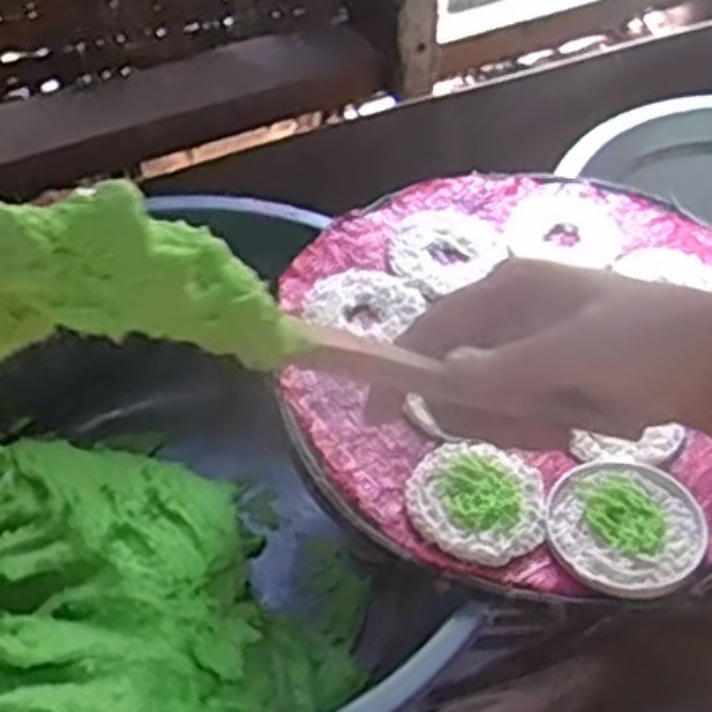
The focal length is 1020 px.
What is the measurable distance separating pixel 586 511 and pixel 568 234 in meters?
0.24

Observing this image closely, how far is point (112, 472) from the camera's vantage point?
72.9cm

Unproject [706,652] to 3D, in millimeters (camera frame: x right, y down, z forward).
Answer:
(237, 201, 673)

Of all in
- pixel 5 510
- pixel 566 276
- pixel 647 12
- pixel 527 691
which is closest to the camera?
pixel 566 276

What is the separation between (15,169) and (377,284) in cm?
31.9

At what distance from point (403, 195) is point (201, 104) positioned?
0.781 feet

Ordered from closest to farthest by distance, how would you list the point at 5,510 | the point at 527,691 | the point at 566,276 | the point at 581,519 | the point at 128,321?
the point at 128,321 < the point at 566,276 < the point at 581,519 < the point at 527,691 < the point at 5,510

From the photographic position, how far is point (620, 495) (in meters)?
0.56

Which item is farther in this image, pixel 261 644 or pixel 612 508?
pixel 261 644

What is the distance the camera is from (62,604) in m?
0.69

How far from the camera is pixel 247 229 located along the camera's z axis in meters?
0.75

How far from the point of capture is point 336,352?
312 mm

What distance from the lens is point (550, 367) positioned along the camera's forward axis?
0.34 metres

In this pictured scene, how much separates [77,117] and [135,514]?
349mm

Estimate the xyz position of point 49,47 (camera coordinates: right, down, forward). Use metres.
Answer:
(-0.251, -0.253, 0.867)

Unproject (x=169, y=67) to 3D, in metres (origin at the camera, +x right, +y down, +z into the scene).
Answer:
(-0.159, -0.247, 0.896)

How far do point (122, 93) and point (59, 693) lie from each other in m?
0.49

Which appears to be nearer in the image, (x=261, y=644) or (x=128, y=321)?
(x=128, y=321)

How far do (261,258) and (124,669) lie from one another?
0.30 m

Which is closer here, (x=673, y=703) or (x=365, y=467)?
(x=365, y=467)

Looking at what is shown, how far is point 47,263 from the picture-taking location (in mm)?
261

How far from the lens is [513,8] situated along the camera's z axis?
3.950 ft

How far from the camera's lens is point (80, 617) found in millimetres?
686
